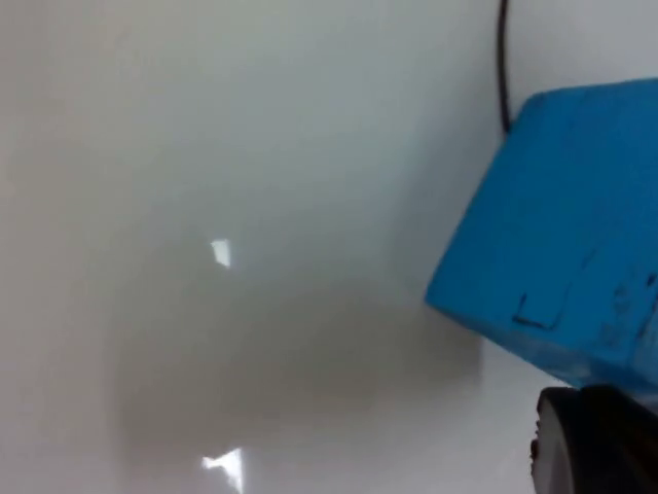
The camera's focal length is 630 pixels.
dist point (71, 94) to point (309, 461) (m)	0.085
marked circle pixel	Not in this picture
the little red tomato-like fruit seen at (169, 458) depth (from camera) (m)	Not in frame
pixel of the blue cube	(560, 237)
